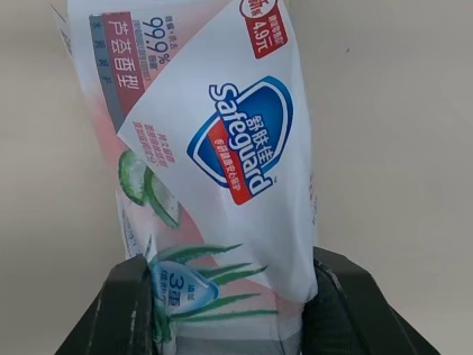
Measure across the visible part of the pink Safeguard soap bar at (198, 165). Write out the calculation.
Physical span: about 3.8 cm
Edge pixels: (116, 179), (310, 148)
Apparent span = sqrt((310 - 116)^2 + (179 - 148)^2) = 196 px
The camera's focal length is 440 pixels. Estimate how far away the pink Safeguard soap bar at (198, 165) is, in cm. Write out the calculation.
Distance from the camera = focal length * physical span / apparent span = 440 * 3.8 / 196 = 8.5 cm
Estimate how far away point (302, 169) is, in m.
0.08
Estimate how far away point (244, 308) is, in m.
0.08
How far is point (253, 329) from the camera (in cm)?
8.0
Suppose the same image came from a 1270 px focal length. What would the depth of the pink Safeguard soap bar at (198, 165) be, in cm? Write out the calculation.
Distance from the camera = focal length * physical span / apparent span = 1270 * 3.8 / 196 = 24.6 cm
